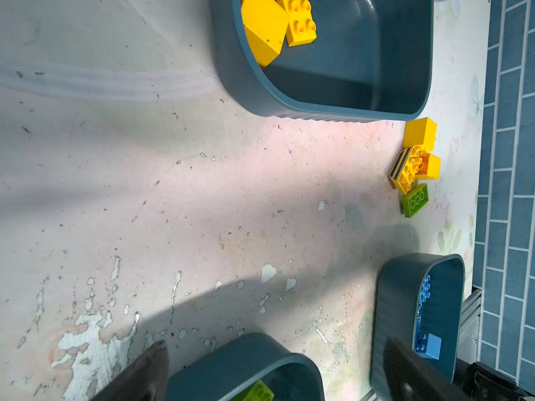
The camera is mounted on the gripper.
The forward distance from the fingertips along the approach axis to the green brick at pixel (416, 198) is 29 centimeters.
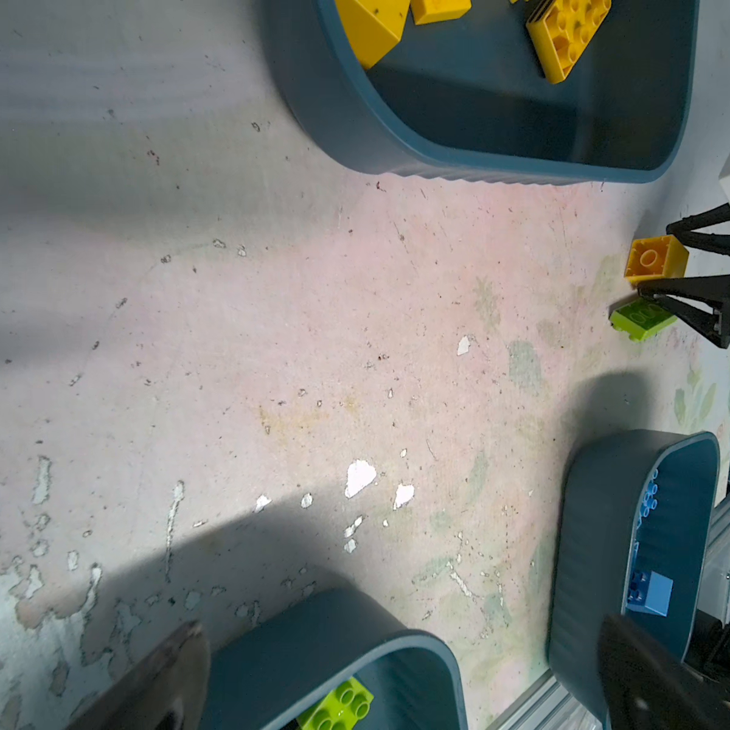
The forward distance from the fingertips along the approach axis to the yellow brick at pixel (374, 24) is 14 centimeters.
